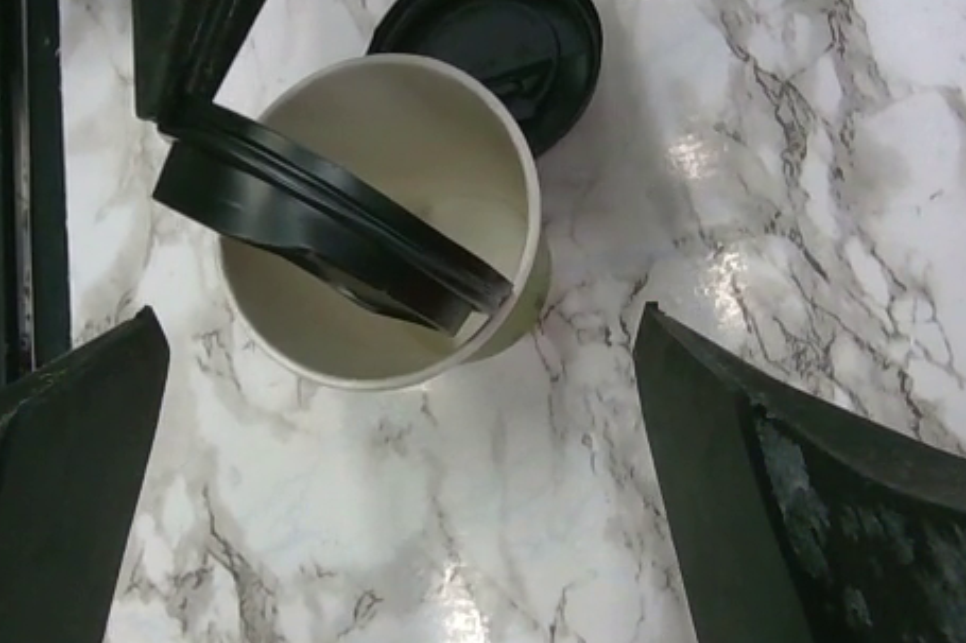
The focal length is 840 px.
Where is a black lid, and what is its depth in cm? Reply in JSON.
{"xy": [234, 175], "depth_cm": 16.3}
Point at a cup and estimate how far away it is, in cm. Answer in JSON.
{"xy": [421, 100], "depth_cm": 22.6}
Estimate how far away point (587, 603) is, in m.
0.283
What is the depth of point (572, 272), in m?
0.307
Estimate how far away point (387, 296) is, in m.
0.166
